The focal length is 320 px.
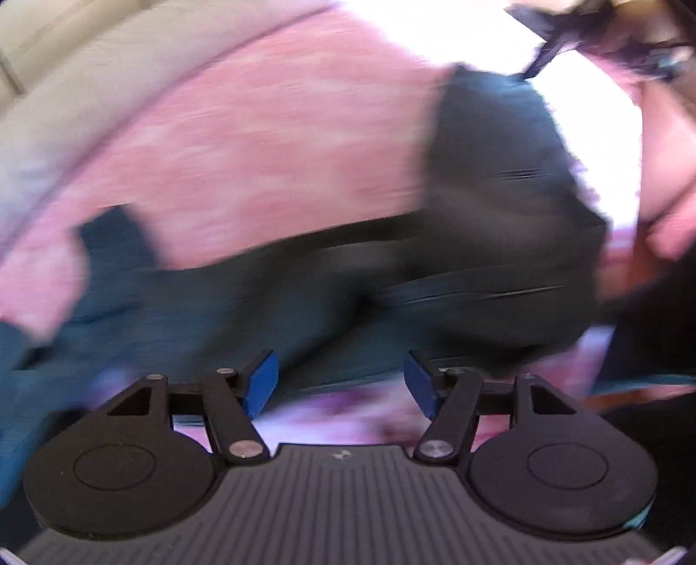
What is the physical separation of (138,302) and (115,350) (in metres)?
0.063

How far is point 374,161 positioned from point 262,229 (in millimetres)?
155

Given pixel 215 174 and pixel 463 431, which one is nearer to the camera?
pixel 463 431

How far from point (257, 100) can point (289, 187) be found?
0.212 metres

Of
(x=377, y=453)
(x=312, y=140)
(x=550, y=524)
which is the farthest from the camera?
(x=312, y=140)

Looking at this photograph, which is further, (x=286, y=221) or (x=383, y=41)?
(x=383, y=41)

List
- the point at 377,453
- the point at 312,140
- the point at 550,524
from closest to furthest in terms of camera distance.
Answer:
the point at 550,524 < the point at 377,453 < the point at 312,140

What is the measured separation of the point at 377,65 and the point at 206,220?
38.9cm

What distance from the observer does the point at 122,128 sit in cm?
45.0

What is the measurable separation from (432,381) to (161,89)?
27.64 inches

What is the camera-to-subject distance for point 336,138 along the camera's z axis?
389 mm

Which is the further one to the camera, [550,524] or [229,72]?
[229,72]

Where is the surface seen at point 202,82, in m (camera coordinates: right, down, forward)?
(-0.277, -0.392, 0.481)

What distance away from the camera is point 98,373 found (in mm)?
282

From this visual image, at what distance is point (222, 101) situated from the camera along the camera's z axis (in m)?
0.447

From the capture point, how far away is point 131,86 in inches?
16.92

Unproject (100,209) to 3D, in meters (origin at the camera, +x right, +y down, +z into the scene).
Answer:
(-0.375, -0.120, 0.375)

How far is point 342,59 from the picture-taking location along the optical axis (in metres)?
0.473

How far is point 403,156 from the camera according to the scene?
0.370 meters

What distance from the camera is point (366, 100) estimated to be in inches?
16.49

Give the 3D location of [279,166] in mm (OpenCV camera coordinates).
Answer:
(-84, -151, 374)

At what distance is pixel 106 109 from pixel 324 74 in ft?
1.385

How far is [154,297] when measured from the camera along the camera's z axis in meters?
0.307
